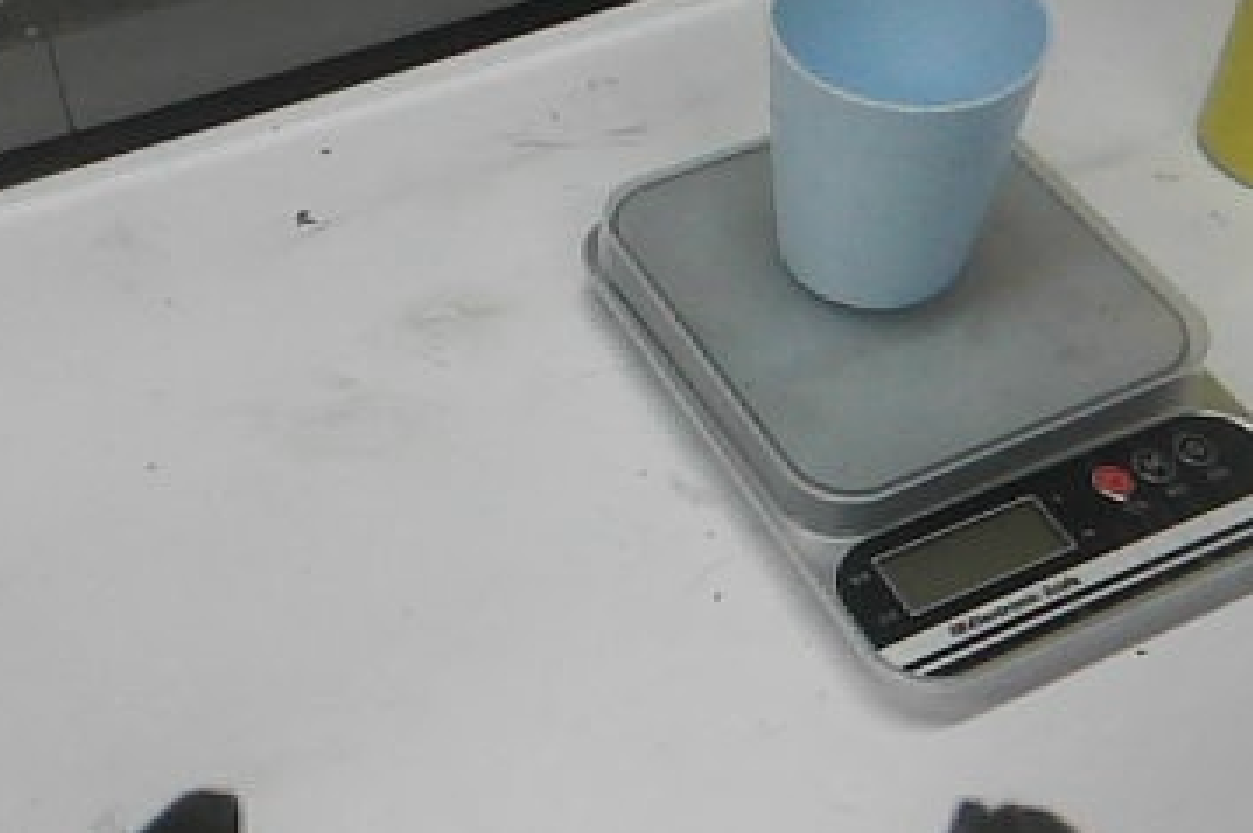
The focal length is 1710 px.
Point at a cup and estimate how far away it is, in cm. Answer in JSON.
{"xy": [911, 43], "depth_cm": 49.3}
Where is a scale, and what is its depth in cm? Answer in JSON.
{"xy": [1006, 470], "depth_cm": 48.2}
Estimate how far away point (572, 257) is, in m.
0.57
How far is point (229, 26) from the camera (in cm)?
59.2
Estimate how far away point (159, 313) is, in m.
0.55
